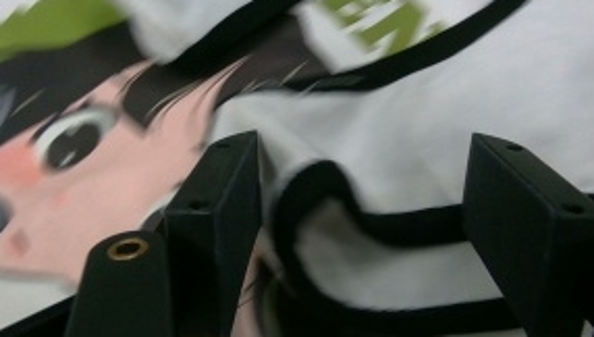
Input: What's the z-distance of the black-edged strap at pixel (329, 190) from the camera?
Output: 9.4 cm
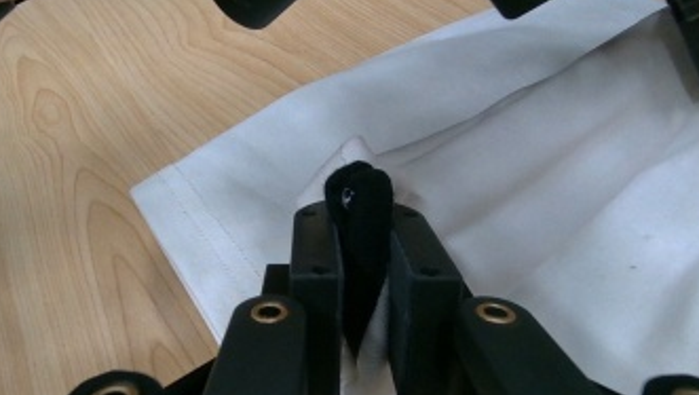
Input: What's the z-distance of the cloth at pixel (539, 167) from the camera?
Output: 15.2 cm
